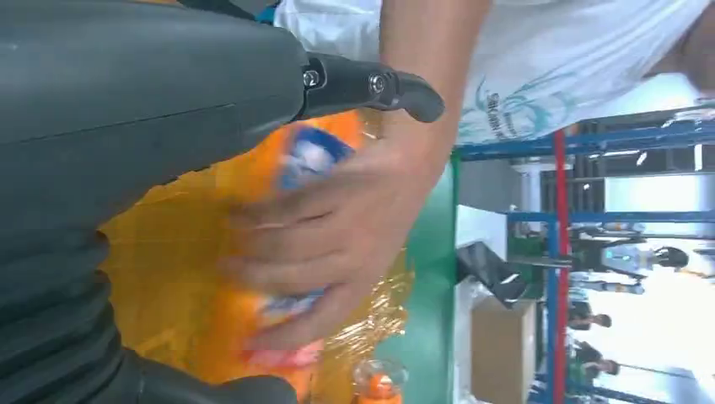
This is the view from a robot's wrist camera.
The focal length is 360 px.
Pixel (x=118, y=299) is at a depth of two hundred fifteen millimetres.
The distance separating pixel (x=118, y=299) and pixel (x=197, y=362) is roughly seventy-five millimetres.
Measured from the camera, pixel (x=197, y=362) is two hundred fifty-five millimetres away.
